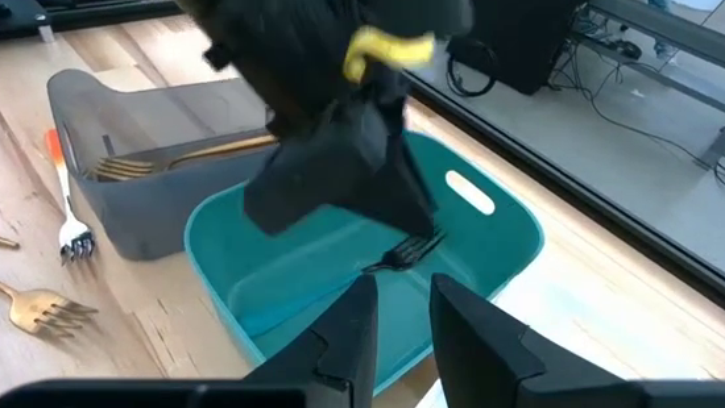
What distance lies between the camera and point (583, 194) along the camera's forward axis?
0.43m

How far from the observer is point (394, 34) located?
0.19m

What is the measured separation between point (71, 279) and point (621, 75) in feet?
10.94

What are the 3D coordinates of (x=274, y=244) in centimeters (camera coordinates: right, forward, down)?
(-6.3, 30.6, 2.9)

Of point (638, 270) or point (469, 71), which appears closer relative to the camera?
point (638, 270)

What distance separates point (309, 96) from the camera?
0.20m

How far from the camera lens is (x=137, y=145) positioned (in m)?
0.38

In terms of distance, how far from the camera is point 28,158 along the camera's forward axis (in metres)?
0.36

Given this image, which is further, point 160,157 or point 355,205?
point 160,157

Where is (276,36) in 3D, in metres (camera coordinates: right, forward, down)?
(-0.037, 0.185, -0.072)

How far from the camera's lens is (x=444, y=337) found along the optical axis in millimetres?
95

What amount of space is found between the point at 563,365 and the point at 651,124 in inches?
117.12

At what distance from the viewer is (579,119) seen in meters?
2.35

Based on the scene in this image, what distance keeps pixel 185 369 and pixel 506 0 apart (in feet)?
7.79

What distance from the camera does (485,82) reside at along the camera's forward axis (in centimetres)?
234.3

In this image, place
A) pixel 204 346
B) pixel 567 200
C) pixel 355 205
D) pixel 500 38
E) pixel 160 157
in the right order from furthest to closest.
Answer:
pixel 500 38, pixel 567 200, pixel 160 157, pixel 204 346, pixel 355 205

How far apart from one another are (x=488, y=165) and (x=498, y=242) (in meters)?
0.17

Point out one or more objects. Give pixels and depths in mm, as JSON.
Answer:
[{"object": "dark fork", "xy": [402, 252], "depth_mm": 349}, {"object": "gold fork", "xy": [125, 169], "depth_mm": 360}]
